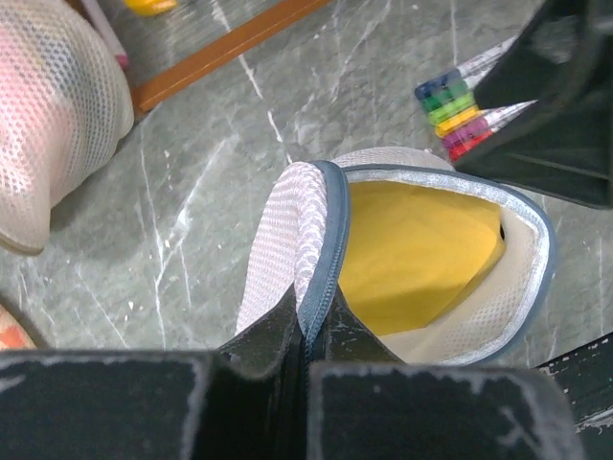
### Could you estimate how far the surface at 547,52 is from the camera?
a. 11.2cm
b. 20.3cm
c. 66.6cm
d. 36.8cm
b

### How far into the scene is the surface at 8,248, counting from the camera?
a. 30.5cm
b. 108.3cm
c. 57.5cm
a

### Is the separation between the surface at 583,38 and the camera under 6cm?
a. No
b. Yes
a

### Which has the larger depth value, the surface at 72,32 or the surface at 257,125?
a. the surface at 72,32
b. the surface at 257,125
b

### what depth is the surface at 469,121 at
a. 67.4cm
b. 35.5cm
b

